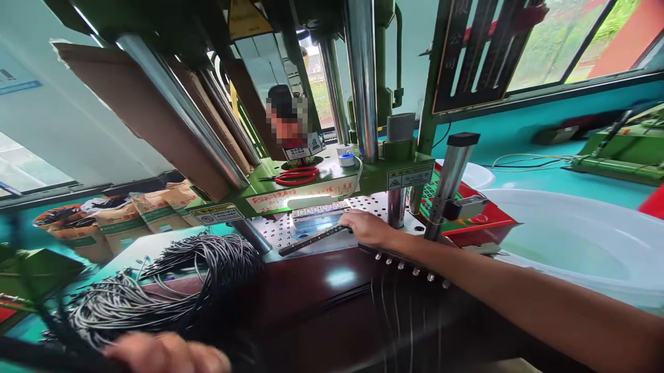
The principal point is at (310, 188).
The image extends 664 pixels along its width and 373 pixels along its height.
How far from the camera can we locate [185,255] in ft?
1.64

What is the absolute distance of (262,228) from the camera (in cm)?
53.2

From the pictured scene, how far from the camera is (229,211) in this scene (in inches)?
12.05

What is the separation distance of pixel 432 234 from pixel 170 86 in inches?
21.67

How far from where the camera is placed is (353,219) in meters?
0.34

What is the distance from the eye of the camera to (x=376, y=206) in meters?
0.52

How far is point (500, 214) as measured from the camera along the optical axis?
1.430ft

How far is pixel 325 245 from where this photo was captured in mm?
423

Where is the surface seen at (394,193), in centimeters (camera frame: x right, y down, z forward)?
(18.2, 1.3, 36.2)

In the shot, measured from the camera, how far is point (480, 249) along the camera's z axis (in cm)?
44.1

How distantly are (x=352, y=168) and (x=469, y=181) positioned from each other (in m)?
1.17

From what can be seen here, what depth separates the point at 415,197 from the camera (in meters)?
0.42

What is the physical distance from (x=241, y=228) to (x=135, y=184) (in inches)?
90.60

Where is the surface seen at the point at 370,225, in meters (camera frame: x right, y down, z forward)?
(0.112, 0.090, 0.312)

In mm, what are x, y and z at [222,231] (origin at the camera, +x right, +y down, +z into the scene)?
(-325, 208, 615)
